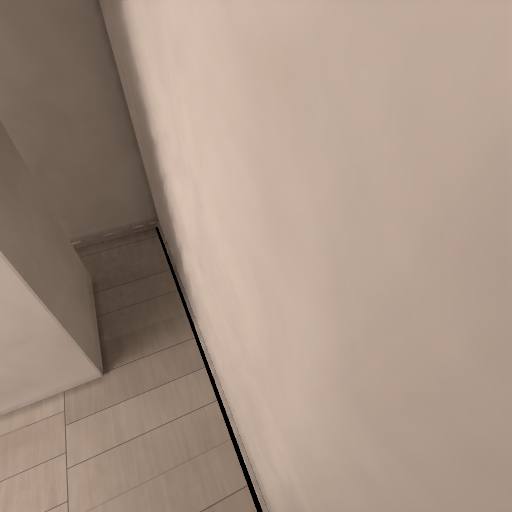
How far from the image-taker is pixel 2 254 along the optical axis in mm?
1114

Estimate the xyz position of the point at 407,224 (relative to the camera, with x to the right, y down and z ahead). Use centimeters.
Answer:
(8.8, -1.8, 18.0)

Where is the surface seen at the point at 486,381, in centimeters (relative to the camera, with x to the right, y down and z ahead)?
(12.1, 6.6, 16.2)

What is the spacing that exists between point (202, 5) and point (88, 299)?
7.010ft

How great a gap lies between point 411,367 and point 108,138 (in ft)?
8.107

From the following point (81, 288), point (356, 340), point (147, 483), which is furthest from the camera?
point (81, 288)

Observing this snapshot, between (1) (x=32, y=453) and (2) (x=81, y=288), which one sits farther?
(2) (x=81, y=288)

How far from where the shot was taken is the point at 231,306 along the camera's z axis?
0.771 meters

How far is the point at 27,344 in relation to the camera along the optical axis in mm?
1453

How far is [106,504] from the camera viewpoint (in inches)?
57.72

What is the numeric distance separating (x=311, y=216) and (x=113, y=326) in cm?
217.5

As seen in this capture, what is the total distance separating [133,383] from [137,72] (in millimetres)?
1639

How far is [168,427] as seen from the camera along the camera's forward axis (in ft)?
5.569

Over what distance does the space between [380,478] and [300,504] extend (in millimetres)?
537

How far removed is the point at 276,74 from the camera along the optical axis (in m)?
0.262

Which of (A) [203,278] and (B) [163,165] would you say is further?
(B) [163,165]

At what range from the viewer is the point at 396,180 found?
0.582ft

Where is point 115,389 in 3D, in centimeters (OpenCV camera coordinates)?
(-83.2, 79.1, 183.3)

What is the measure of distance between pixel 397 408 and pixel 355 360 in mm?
50

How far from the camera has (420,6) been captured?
0.137m

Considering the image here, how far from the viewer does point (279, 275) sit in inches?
15.62

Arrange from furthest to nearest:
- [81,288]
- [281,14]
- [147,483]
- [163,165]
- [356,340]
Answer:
[81,288] > [147,483] > [163,165] > [356,340] > [281,14]

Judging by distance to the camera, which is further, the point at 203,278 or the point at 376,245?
the point at 203,278
